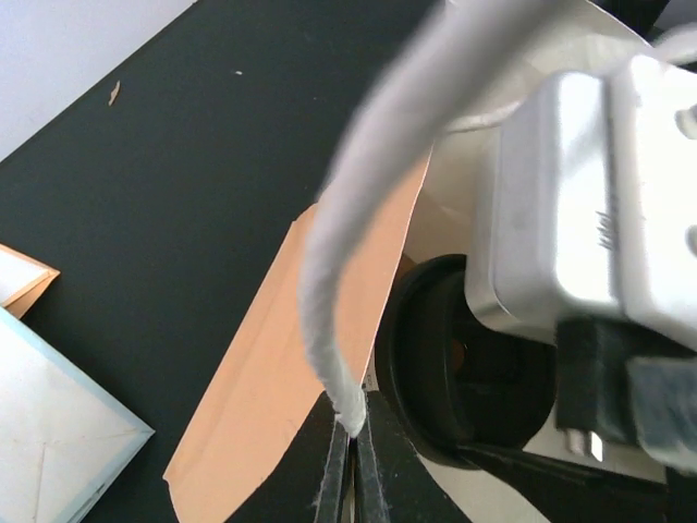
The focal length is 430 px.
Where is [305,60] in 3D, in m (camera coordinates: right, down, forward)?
(-0.054, -0.250, 0.521)

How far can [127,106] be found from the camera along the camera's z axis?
20.66 inches

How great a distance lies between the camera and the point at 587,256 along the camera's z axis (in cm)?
6.3

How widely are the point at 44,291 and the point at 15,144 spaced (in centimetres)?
23.3

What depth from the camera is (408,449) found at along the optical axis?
0.064 m

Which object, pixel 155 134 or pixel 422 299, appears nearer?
pixel 422 299

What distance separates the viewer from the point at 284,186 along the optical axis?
0.447m

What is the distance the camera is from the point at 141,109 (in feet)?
1.708

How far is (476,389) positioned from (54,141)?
1.892 ft

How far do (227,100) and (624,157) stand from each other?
0.515 m

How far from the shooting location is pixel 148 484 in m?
0.343

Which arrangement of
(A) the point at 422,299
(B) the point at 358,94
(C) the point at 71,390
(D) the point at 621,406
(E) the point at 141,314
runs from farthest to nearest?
(B) the point at 358,94, (E) the point at 141,314, (C) the point at 71,390, (A) the point at 422,299, (D) the point at 621,406

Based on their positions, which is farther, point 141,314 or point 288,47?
point 288,47

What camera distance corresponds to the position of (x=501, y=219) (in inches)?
3.16

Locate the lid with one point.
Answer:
[457,371]

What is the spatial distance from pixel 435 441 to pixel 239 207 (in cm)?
34.3

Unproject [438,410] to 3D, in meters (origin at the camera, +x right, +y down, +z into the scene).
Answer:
(0.032, 0.052, 0.153)

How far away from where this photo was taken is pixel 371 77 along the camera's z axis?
1.628ft
